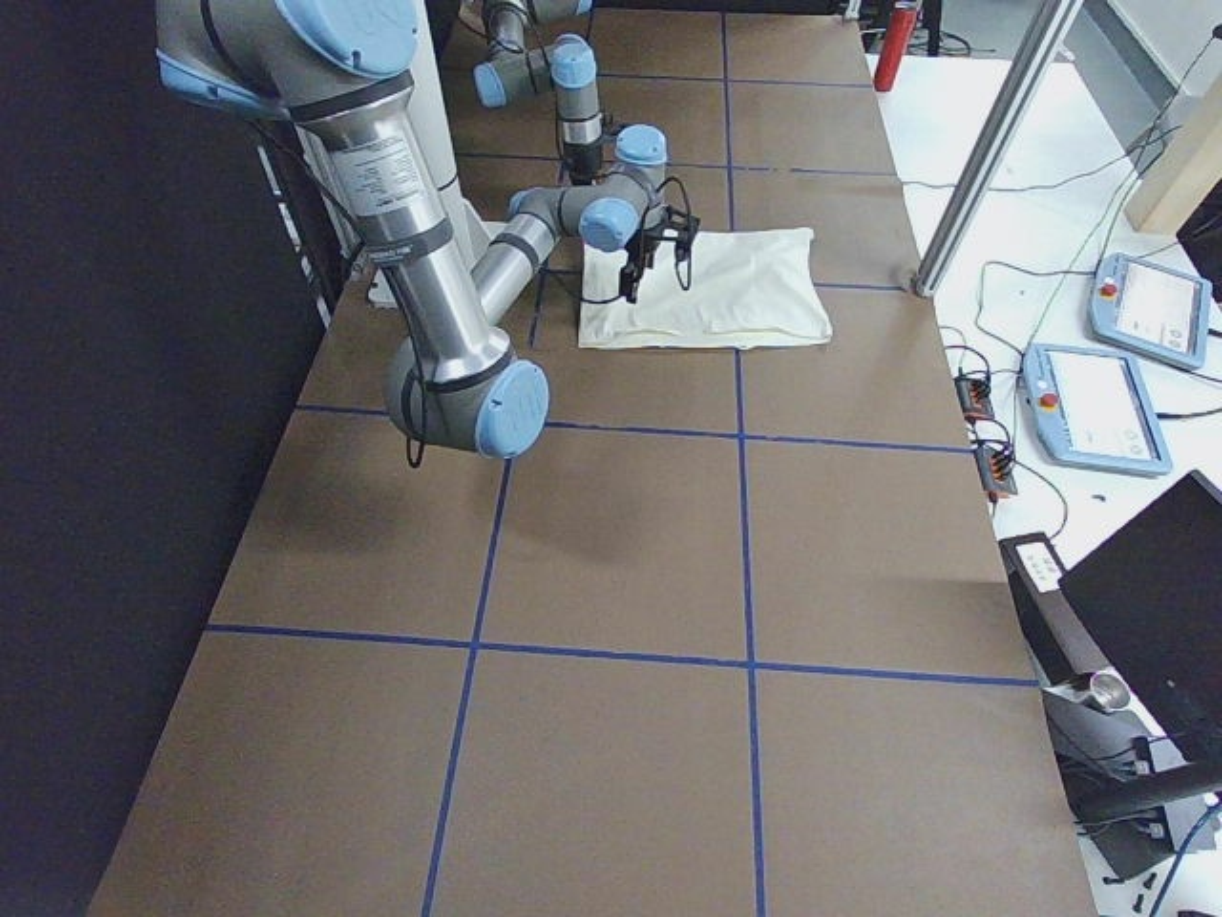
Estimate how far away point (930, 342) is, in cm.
136.0
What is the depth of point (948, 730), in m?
0.95
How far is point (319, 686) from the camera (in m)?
0.98
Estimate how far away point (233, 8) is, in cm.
58.1
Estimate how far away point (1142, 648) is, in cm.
90.6
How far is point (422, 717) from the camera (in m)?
0.96
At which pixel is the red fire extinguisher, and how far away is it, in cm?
(900, 29), 195.7 cm
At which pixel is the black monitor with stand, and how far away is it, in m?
(1150, 595), 0.873 m
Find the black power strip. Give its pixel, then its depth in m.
(995, 461), 1.283 m
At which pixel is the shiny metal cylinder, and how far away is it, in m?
(1106, 690), 1.060 m
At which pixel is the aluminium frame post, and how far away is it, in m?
(1049, 29), 1.016 m
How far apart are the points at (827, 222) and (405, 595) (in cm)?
119.2
